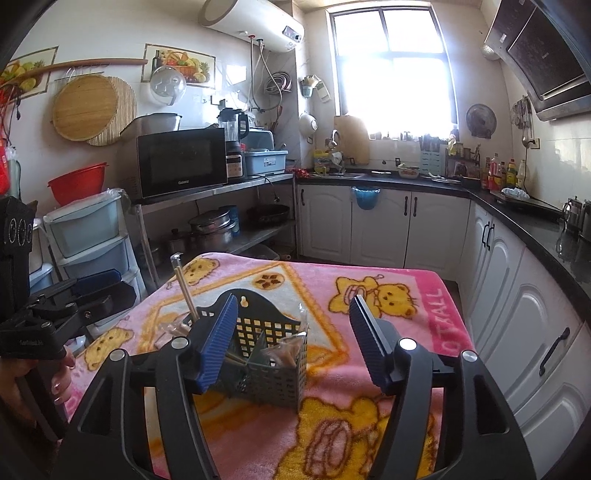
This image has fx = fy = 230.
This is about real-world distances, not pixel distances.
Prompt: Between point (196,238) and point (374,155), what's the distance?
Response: Around 162 cm, point to point.

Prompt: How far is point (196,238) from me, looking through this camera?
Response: Close to 111 cm.

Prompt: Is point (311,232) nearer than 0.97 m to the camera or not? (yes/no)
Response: no

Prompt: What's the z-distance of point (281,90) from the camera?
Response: Looks like 158 cm.

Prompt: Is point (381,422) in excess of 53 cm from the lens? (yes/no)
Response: no

